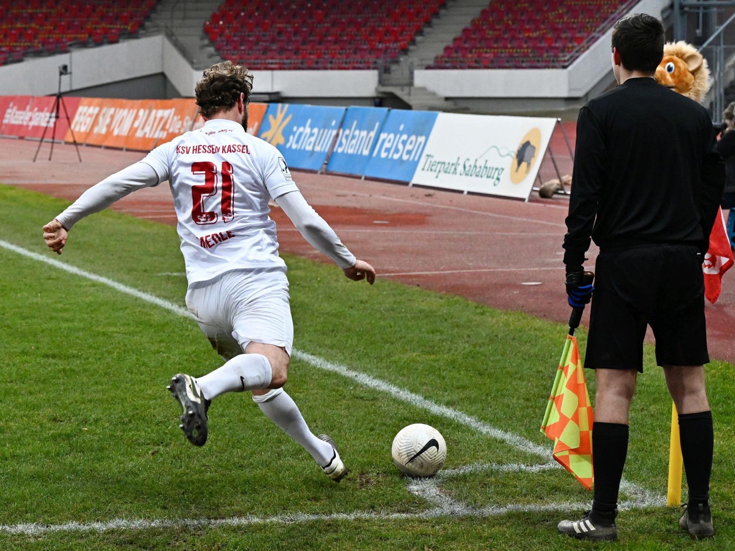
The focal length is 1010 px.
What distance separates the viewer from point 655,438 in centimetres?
567

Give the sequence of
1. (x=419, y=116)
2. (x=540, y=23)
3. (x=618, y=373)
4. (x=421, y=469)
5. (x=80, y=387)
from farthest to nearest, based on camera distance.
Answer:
(x=540, y=23) > (x=419, y=116) > (x=80, y=387) > (x=421, y=469) > (x=618, y=373)

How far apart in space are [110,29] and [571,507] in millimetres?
45375

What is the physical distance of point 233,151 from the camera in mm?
4363

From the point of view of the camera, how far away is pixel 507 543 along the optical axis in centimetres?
423

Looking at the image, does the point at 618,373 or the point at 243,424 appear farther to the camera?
the point at 243,424

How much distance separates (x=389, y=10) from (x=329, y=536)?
42.2 metres

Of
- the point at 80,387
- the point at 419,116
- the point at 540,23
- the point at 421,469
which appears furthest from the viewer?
the point at 540,23

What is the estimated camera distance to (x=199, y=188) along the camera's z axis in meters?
4.36

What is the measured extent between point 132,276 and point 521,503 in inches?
268

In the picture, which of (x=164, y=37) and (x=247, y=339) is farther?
(x=164, y=37)

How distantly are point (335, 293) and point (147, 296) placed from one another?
1802mm

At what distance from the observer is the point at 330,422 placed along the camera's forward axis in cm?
591

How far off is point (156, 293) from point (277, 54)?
34.2 m

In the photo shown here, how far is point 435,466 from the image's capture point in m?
5.04

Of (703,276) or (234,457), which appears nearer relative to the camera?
(703,276)

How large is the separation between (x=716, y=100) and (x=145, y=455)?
90.5 ft

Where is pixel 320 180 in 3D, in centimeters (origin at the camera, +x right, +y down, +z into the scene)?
(-101, -205, 2172)

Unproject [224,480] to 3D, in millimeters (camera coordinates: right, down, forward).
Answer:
(-701, 1009, 4964)

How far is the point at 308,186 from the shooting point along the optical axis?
20.6 m

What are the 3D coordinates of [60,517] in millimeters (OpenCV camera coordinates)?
(-1365, 1073, 4480)

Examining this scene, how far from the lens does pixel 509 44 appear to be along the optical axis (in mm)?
39316

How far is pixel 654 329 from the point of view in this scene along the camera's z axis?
419 centimetres
